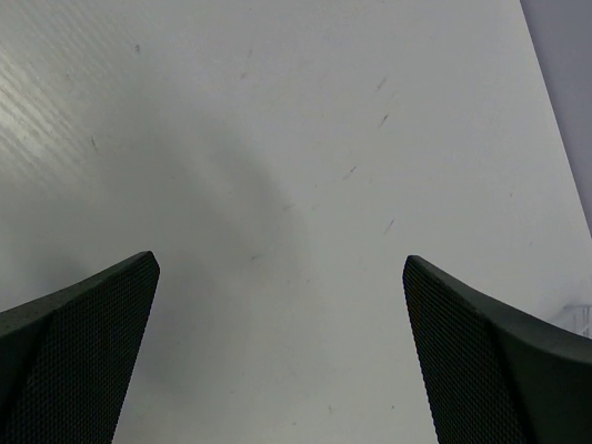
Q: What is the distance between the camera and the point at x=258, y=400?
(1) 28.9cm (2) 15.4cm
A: 1
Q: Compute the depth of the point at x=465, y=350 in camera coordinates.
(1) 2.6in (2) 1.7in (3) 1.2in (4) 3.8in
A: 4
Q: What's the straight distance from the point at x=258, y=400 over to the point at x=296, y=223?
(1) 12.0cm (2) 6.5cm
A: 1
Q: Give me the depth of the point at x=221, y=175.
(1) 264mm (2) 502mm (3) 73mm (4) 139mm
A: 1
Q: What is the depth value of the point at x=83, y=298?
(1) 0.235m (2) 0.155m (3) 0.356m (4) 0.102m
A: 4
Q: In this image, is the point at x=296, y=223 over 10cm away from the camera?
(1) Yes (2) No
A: 1
